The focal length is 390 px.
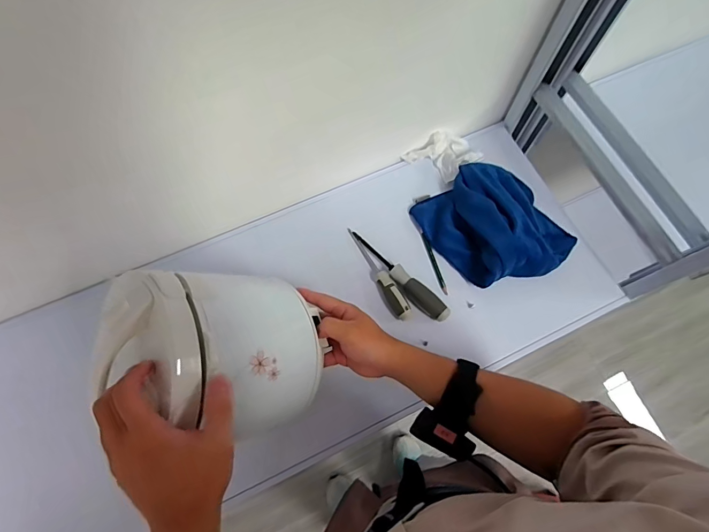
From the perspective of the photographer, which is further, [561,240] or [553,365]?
[553,365]

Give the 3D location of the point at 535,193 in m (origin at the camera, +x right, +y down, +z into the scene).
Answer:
(0.351, -0.138, 0.763)

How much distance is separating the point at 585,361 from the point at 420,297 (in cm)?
147.5

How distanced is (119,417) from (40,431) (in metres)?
0.61

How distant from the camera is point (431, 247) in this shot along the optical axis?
689 mm

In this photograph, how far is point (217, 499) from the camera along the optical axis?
331 mm

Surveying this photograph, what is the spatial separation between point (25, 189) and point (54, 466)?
1.707 ft

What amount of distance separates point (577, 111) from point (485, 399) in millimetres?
553

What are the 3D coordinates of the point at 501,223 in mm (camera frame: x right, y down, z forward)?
(238, -67, 638)

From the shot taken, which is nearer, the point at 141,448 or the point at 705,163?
the point at 141,448

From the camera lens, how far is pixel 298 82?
781mm

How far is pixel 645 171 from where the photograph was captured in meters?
0.64

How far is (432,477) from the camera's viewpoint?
1.965ft

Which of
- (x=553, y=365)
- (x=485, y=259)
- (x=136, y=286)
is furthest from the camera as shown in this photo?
(x=553, y=365)

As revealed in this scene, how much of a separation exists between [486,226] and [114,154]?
2.361 ft

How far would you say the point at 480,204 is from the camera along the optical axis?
26.28 inches

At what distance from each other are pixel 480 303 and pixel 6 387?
87.4 centimetres

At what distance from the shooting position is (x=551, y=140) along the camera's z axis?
3.605 ft

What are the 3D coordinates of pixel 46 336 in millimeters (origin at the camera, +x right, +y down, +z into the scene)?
(-621, 145, 799)

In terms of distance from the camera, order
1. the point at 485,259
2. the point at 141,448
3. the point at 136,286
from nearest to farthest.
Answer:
1. the point at 141,448
2. the point at 136,286
3. the point at 485,259

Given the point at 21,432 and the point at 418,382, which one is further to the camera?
the point at 21,432

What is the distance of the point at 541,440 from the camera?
1.344 feet

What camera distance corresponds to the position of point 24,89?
69.8cm
